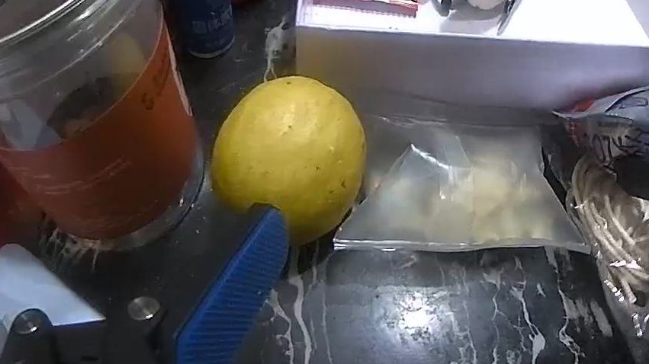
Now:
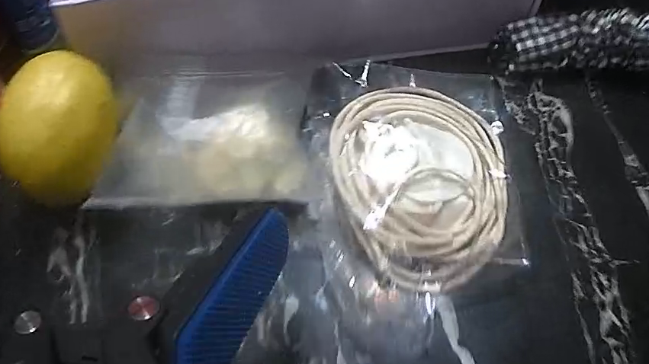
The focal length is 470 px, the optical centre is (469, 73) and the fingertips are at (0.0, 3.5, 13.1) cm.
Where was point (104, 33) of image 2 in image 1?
[346, 64]
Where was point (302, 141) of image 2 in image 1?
[550, 197]
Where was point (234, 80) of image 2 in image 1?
[468, 130]
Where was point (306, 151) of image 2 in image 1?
[555, 206]
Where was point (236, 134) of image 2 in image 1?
[490, 184]
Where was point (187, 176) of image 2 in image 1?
[450, 221]
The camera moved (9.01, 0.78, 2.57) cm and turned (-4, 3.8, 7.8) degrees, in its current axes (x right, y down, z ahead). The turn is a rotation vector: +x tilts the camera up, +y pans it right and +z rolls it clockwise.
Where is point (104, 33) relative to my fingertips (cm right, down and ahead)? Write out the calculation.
Match in image 1: (346, 64)
Lens distortion: too large to triangulate
Depth by eye ≈ 14.7 cm
Right of the camera ≈ -14.8 cm
Down from the camera ≈ -1.6 cm
Offset = (right, down, depth) - fingertips = (-14.8, -1.6, 14.7) - (0.0, 3.5, 13.1) = (-14.8, -5.1, 1.6) cm
Between the fingers? no
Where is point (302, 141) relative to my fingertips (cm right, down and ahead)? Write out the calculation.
Match in image 1: (550, 197)
Lens distortion: small
Without the rotation = (550, 197) rotated by (4, -3.8, -7.8) degrees = (531, 152)
Parallax in x = 531 - 302 = 229 px
Pixels from centre = 531 - 469 = 62 px
Depth = (focal length × move right - pixels from centre × move ahead) / parallax = (470 × 9.01 - 62 × 2.57) / 229 = (4234.7 - 159.34) / 229 = 4075.36 / 229 = 17.8 cm
Right of the camera ≈ -6.7 cm
Down from the camera ≈ 2.7 cm
Offset = (right, down, depth) - fingertips = (-6.7, 2.7, 17.8) - (0.0, 3.5, 13.1) = (-6.7, -0.8, 4.7) cm
Between the fingers? no
